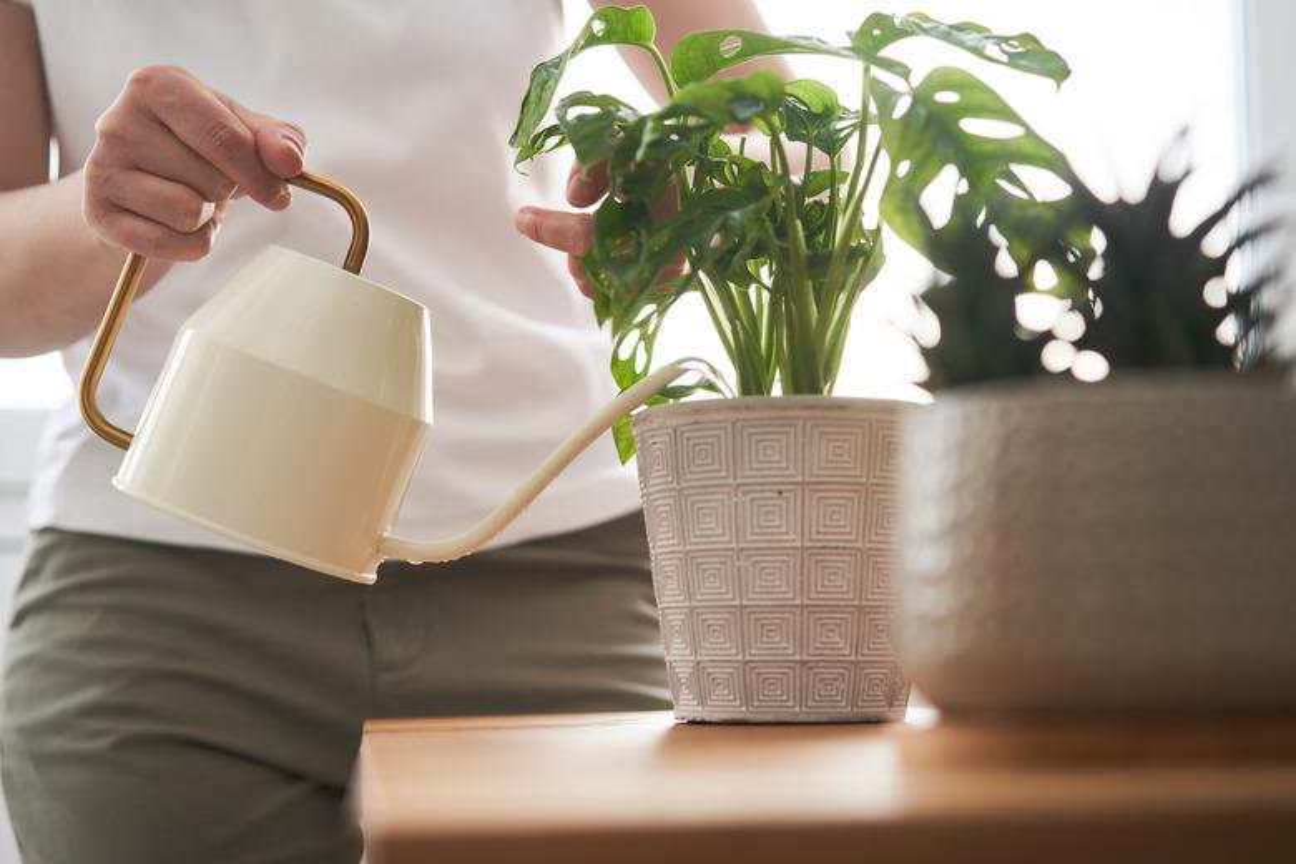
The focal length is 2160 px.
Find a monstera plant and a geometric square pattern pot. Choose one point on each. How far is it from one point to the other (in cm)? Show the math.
Monstera plant: pixel (786, 326), depth: about 105.7 cm
Geometric square pattern pot: pixel (775, 557), depth: about 100.5 cm
Offset in the image plane: about 11.1 cm
Depth offset = 105.7 - 100.5 = 5.2 cm
Total distance = sqrt(offset in the image plane^2 + depth offset^2) = sqrt(11.1^2 + 5.2^2) = 12.3 cm
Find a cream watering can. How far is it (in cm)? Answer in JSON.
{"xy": [304, 412], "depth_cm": 94.8}
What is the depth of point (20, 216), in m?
1.31
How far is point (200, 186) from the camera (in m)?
1.06
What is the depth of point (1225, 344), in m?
0.76
